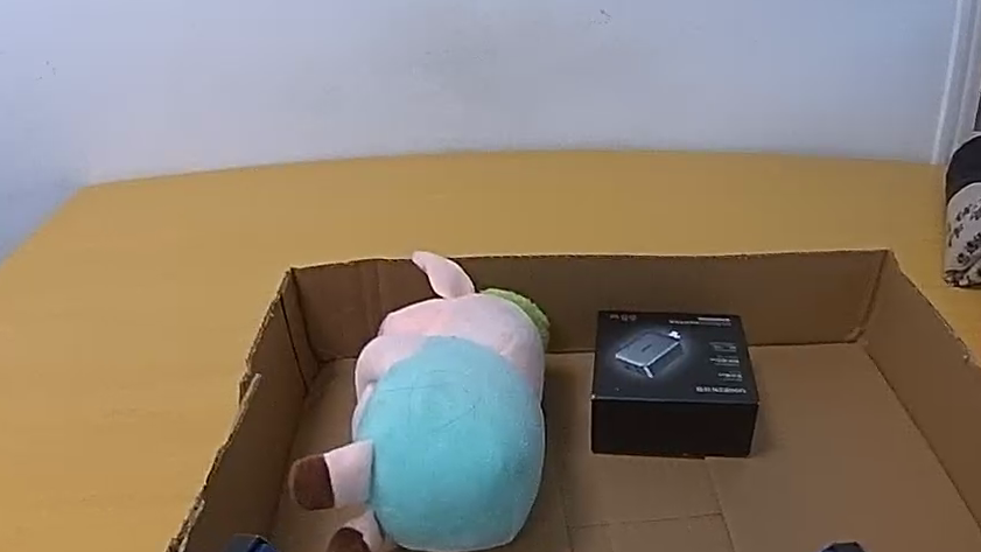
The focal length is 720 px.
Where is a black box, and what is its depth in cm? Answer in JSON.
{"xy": [677, 378], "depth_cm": 42.7}
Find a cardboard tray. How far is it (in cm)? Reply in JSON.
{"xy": [972, 382], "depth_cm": 39.1}
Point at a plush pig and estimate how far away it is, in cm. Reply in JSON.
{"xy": [449, 419], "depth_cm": 32.0}
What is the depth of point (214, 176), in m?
0.882
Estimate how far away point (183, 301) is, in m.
0.599
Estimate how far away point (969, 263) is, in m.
0.631
